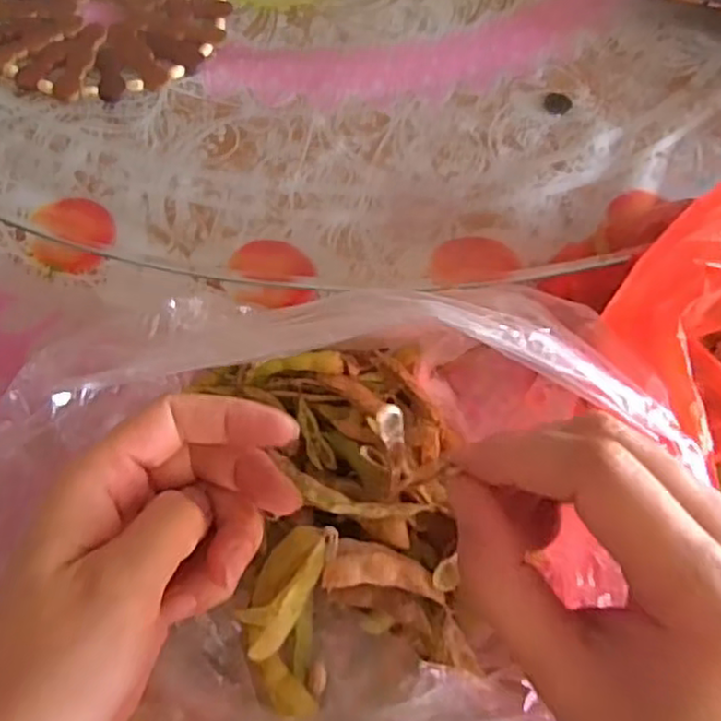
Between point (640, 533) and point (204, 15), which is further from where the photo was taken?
point (204, 15)

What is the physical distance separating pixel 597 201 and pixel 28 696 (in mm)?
342

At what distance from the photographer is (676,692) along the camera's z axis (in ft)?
0.578

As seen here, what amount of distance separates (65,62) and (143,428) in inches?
10.12

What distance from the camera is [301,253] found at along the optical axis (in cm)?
33.7

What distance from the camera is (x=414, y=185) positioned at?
1.198 ft

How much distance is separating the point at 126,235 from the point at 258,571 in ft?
0.567

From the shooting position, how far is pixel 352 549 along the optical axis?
10.64 inches

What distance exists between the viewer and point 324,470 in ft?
0.905

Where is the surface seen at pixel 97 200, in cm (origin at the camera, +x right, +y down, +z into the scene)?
(-14.1, -8.6, 32.8)

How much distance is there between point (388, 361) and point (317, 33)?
0.761 feet

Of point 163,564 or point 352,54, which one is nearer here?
point 163,564

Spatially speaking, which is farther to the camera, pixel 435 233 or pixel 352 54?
pixel 352 54

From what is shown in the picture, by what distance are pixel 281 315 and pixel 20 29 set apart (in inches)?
11.24

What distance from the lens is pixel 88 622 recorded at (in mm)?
182

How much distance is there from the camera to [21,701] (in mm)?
176

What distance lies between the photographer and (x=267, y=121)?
366mm

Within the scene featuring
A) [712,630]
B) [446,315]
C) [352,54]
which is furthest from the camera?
[352,54]

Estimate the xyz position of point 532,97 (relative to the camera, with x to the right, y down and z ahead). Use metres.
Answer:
(0.104, -0.163, 0.398)

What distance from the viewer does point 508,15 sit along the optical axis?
1.359ft

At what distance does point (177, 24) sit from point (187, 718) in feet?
1.177

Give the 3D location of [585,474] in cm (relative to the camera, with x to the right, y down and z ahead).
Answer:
(5.3, 2.5, 18.1)

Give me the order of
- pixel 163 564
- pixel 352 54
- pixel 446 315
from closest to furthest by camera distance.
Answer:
pixel 163 564 < pixel 446 315 < pixel 352 54
